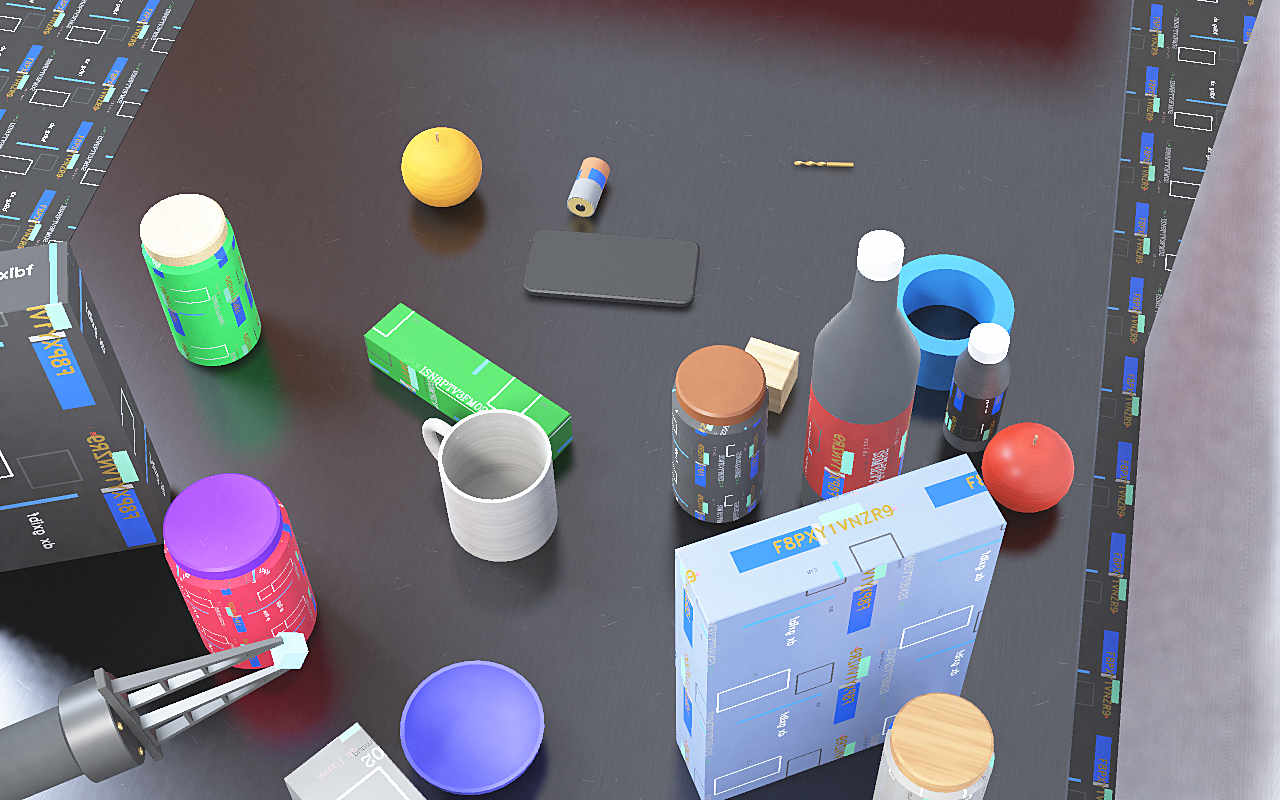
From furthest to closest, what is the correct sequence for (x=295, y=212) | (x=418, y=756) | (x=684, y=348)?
(x=295, y=212), (x=684, y=348), (x=418, y=756)

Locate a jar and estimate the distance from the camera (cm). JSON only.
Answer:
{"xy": [719, 433], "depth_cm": 133.3}

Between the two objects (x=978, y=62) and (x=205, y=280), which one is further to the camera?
(x=978, y=62)

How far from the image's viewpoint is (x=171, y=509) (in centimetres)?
128.4

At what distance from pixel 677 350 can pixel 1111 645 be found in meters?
1.095

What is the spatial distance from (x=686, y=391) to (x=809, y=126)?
0.453 meters

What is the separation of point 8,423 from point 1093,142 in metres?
0.980

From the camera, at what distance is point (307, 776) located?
1191 millimetres

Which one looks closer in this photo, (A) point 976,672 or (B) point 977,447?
(A) point 976,672

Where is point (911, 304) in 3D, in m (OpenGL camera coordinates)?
(0.231, 0.081, -1.549)

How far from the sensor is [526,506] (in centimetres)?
137.1

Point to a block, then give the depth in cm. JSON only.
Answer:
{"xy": [290, 651], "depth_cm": 117.9}

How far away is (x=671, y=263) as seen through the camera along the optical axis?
1586 mm

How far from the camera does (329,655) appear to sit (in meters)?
1.376

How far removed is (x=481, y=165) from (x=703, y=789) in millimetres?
624

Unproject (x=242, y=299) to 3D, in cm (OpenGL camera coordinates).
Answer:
(-32.7, 8.3, -149.7)

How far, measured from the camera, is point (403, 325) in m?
1.512

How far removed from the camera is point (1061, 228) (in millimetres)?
1612

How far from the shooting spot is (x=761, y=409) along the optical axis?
1.343 meters
